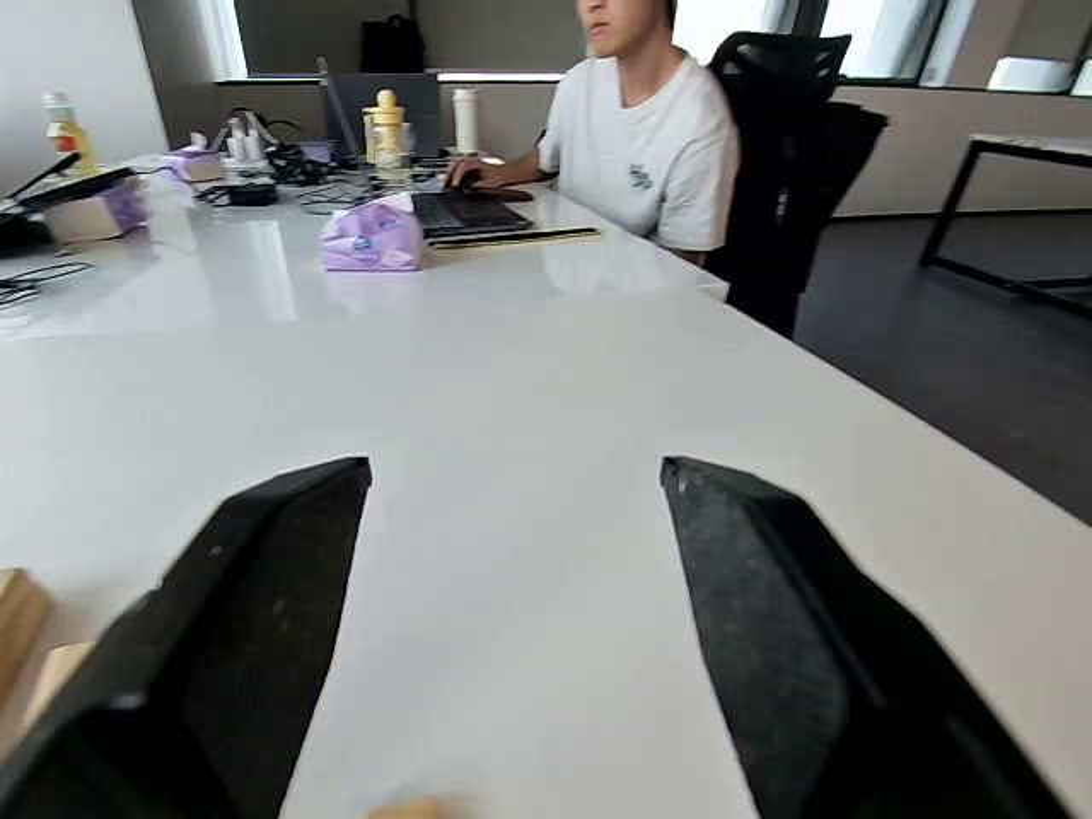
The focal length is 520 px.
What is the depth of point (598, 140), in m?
0.964
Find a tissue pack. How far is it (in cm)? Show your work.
Pixel: (377, 234)
Endpoints: (323, 235), (422, 235)
Size in pixels = 422 - 323 = 99 px
True size ~ 11.8 cm
Distance from the camera = focal length * true size / size in pixels = 520 * 11.8 / 99 = 62.0 cm
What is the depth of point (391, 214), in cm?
62.5
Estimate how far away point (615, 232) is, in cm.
87.5
